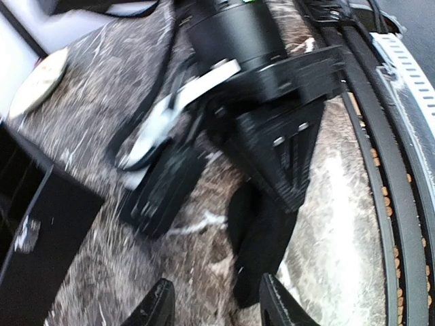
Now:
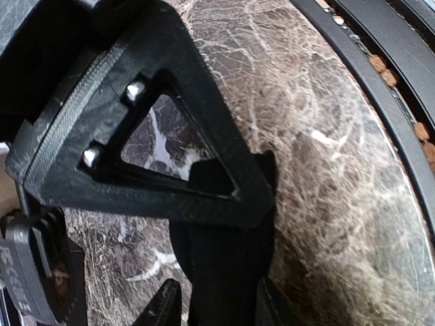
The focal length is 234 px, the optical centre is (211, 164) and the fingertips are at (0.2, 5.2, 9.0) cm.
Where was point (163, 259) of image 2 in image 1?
[212, 219]
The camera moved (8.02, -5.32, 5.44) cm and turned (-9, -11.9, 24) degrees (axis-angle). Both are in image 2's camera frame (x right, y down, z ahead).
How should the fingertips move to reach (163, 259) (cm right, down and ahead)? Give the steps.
In image 1: (212, 219)
Lens distortion: small
Corrected for the turn = (212, 219) rotated by (9, 11.9, -24) degrees = (275, 168)
Shift in x = 275 − 163 = 112 px
Pixels from centre = 275 − 211 = 64 px
Depth = (focal length × move right − pixels from centre × move ahead) ÷ shift = (234 × 8.02 − 64 × 5.44) ÷ 112 = (1876.68 − 348.16) ÷ 112 = 1528.52 ÷ 112 = 13.6 cm
Right of the camera ≈ -3.1 cm
Down from the camera ≈ 6.0 cm
From the fingertips = (right, down, depth) − fingertips = (-3.1, 6.0, 13.6) − (0.2, 5.2, 9.0) = (-3.3, 0.8, 4.6) cm
Between the fingers? no
